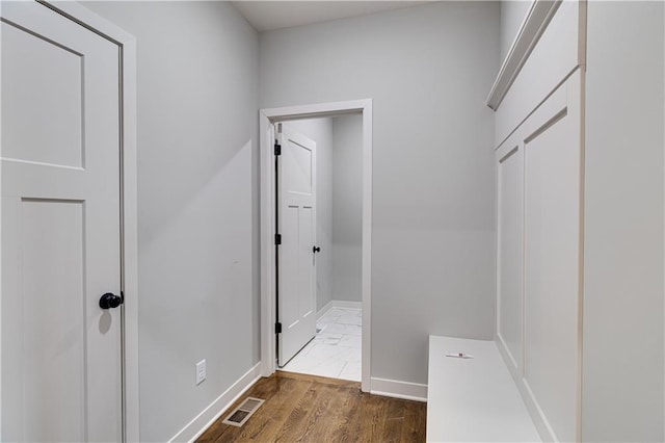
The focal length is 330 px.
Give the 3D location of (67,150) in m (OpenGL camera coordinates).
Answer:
(-1.00, 0.27, -1.25)

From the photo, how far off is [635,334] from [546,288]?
0.54m

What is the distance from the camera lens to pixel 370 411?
2.16m

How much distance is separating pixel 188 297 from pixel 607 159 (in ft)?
6.26

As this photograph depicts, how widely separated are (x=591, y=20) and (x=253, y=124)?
6.99 ft

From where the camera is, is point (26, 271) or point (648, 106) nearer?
point (648, 106)

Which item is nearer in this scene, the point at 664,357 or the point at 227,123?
the point at 664,357

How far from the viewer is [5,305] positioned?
3.52ft

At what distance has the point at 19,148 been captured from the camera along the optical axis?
3.62ft

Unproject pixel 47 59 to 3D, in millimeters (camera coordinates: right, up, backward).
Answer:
(-1014, 574, -1176)

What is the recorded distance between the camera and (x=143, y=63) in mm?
1572

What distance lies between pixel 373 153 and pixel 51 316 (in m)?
1.95

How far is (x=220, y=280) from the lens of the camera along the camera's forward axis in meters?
2.15

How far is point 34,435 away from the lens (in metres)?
1.15

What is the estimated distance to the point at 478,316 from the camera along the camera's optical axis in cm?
220

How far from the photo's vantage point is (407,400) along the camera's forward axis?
2289 millimetres

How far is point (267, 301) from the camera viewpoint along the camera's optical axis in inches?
103

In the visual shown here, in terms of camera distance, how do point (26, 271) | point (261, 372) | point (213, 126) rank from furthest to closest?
point (261, 372)
point (213, 126)
point (26, 271)

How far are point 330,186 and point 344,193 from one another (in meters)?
0.21

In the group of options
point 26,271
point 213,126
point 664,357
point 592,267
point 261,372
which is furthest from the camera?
point 261,372

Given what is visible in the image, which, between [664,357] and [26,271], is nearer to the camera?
[664,357]

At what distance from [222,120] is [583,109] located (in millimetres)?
1941

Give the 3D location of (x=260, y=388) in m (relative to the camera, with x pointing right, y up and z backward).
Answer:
(-0.53, -1.23, -2.44)
